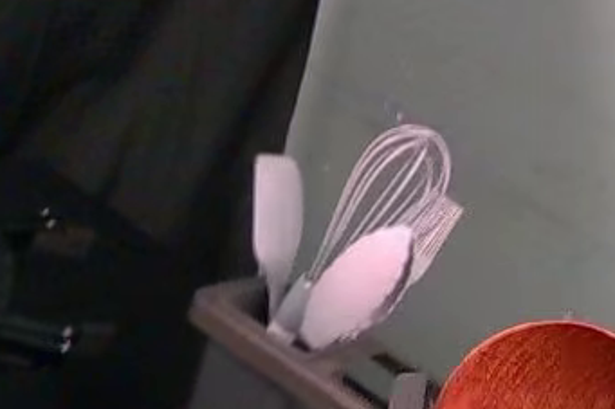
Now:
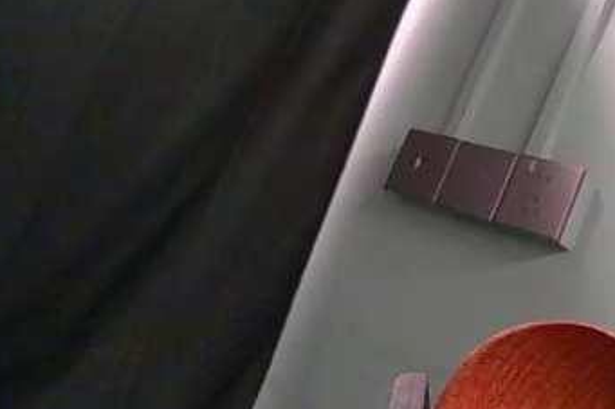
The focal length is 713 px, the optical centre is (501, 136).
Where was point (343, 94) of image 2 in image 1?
out of view
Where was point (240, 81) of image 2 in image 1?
out of view
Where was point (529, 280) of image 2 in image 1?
out of view
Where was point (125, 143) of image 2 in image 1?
out of view
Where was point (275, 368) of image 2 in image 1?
[310, 53]
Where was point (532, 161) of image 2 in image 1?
out of view
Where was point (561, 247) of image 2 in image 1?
out of view
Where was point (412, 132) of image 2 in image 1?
out of view
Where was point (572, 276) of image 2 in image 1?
out of view
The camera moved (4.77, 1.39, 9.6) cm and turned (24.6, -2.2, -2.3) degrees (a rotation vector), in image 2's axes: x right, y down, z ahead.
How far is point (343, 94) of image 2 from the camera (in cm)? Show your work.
Same point in image 1: out of view, so can't triangulate
Estimated depth ≈ 95.1 cm
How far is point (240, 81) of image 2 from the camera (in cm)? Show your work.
Same point in image 1: out of view, so can't triangulate
Estimated depth ≈ 87.0 cm
